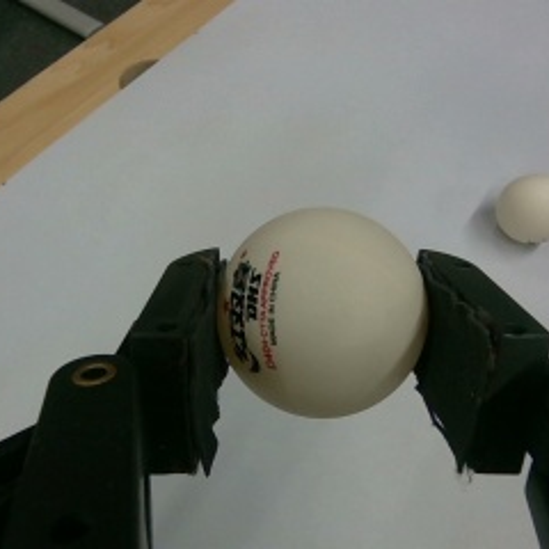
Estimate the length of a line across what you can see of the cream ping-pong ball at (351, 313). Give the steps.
Actual size ≈ 3.8 cm
Edge pixels: (218, 313), (426, 313)
Size in pixels = 426 − 218 = 208 px
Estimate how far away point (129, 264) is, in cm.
29.8
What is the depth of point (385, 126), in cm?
35.1
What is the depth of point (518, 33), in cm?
40.0
